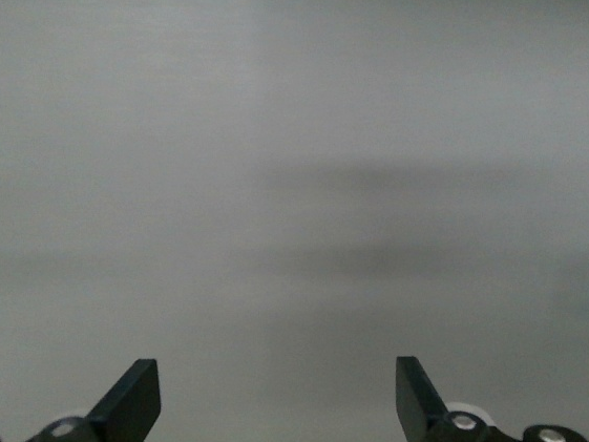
camera to point (580, 168) distance pls
Round it.
Answer:
0.43 m
How far does point (317, 301) sit from point (438, 269)? Round it.
Answer:
0.14 m
Give me the depth of point (438, 269). Round it.
Answer:
0.46 m
For point (317, 301) and point (172, 83), whose distance to the camera is larger?
Answer:
Point (317, 301)
I need to know which is nearer the camera, point (195, 376) or point (302, 113).
Answer:
Point (302, 113)
What depth does the camera see point (385, 278) at? Round it.
Answer:
0.46 m
